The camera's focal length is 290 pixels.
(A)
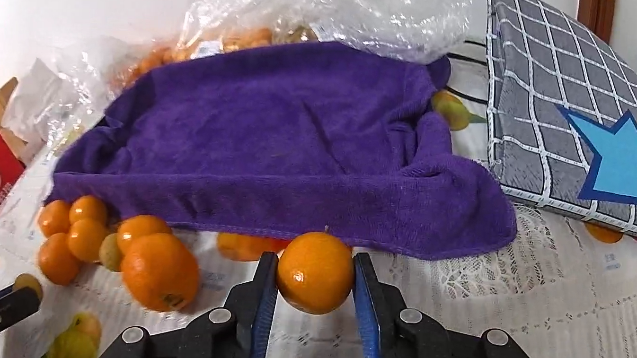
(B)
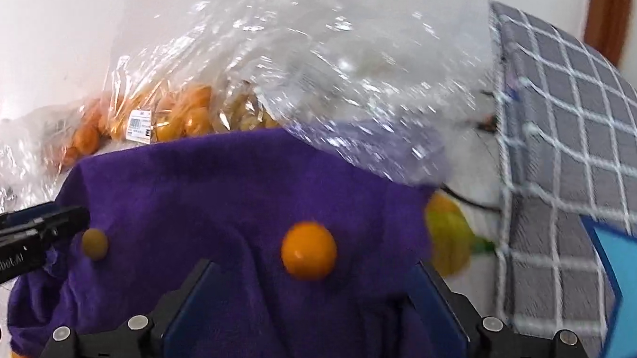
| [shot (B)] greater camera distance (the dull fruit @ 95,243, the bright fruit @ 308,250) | the dull fruit |
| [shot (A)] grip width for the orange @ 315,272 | 2.9 cm |
